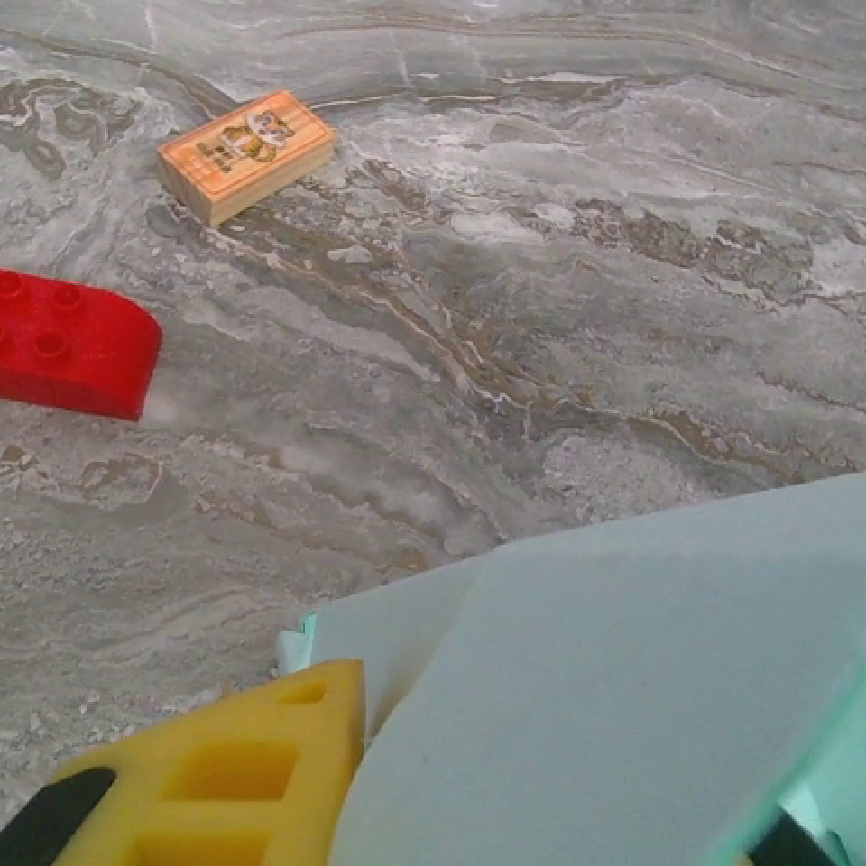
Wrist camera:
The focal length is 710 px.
**If sunlight bounced off a mirror at the red studded brick at pixel (36, 340) and landed on the small printed wooden block at pixel (246, 154), which way in the frame would the reflected light travel, left or right?**
Right

**Starting at the small printed wooden block at pixel (246, 154) and applying the offset to the red studded brick at pixel (36, 340) twice, on which side of the red studded brick at pixel (36, 340) do you land, right or left?**
Left

